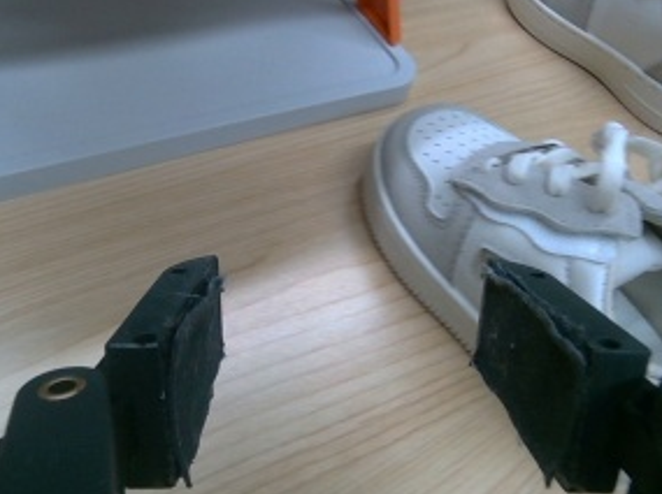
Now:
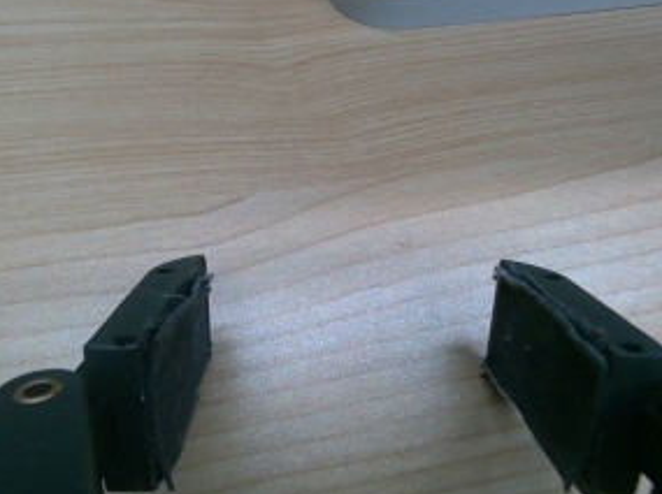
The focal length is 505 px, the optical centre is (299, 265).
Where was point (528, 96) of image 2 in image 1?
[64, 263]
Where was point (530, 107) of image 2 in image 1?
[63, 274]
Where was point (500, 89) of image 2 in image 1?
[40, 260]
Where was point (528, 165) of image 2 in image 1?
[50, 333]
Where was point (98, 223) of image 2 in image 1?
out of view
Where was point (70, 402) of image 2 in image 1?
on the gripper
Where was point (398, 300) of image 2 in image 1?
out of view
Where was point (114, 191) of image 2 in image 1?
out of view
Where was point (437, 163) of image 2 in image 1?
out of view
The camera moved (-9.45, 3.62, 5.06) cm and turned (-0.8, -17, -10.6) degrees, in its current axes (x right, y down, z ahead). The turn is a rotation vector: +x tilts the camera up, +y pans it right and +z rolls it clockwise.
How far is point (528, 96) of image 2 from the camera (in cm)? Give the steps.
Same point in image 1: (64, 263)
Lens distortion: small
With the camera's turn undone = (64, 263) rotated by (0.8, 17, 10.6) degrees = (232, 230)
Parallax in x = 232 - 528 = -296 px
Pixels from centre = 232 - 299 = -67 px
Depth = (focal length * move right - pixels from centre * move ahead) / parallax = (505 * (-9.45) - (-67) * 5.06) / (-296) = (-4772.25 - (-339.02)) / (-296) = -4433.23 / (-296) = 15.0 cm
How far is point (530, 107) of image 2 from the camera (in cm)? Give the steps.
Same point in image 1: (63, 274)
Lens distortion: small
With the camera's turn undone = (63, 274) rotated by (0.8, 17, 10.6) degrees = (230, 240)
Parallax in x = 230 - 530 = -300 px
Pixels from centre = 230 - 299 = -69 px
Depth = (focal length * move right - pixels from centre * move ahead) / parallax = (505 * (-9.45) - (-69) * 5.06) / (-300) = (-4772.25 - (-349.14)) / (-300) = -4423.11 / (-300) = 14.7 cm
